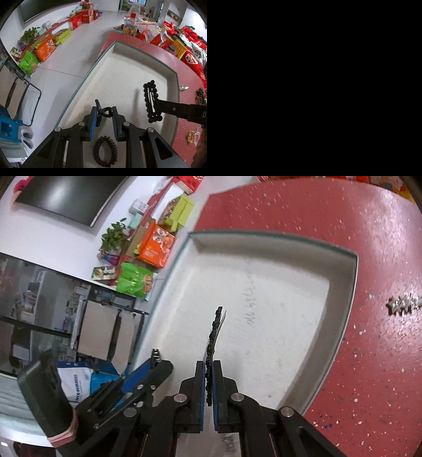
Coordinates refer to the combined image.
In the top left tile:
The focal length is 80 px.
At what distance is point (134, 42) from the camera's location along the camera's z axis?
258 mm

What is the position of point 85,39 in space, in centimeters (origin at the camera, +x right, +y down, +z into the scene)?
(-32.1, -84.6, 117.1)

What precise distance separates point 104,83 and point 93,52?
99.1cm

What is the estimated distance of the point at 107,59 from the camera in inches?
7.48

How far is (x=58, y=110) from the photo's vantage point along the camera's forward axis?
65.6 cm

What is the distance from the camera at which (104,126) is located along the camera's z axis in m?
0.13

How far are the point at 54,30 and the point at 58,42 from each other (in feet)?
1.13

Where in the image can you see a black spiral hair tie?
(105, 150)

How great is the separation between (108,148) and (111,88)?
0.381 feet

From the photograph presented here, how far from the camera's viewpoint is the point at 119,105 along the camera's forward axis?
0.482 feet

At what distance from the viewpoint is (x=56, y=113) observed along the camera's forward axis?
0.64 meters

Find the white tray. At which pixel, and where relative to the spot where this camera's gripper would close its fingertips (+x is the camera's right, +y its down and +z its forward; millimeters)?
[172,72], offset (200, -81, 37)

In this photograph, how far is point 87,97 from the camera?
0.15 metres

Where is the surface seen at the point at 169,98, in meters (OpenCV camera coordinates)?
(0.170, 0.027, 0.156)

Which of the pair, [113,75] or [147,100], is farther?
[113,75]

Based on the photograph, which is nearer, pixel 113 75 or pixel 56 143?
pixel 56 143

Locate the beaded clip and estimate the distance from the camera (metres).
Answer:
(152, 102), 0.124 metres

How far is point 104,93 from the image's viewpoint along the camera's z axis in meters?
0.16

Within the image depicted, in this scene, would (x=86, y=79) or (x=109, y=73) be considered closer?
(x=86, y=79)

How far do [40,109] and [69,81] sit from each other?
1.515ft
